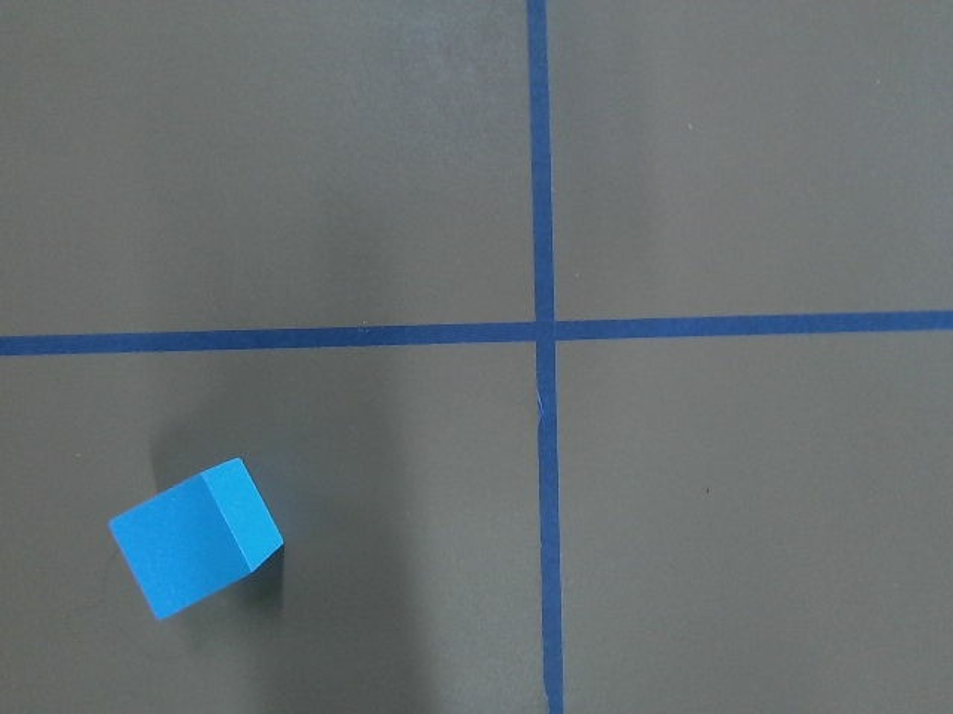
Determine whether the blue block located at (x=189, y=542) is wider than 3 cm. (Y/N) Y
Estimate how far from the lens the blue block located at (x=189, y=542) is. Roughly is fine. 30 cm
